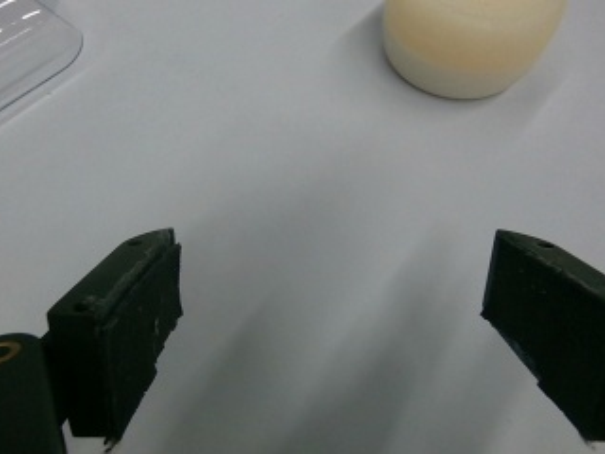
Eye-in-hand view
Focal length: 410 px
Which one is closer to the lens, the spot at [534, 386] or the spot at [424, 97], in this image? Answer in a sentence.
For the spot at [534, 386] versus the spot at [424, 97], closer to the camera is the spot at [534, 386].
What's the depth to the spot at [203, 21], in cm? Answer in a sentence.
The spot at [203, 21] has a depth from the camera of 19.2 centimeters.
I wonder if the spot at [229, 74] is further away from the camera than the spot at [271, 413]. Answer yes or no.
Yes
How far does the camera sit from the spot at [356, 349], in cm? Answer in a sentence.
The estimated depth of the spot at [356, 349] from the camera is 13.1 centimeters.
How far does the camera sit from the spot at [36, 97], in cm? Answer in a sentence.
The distance between the lens and the spot at [36, 97] is 17.5 centimeters.
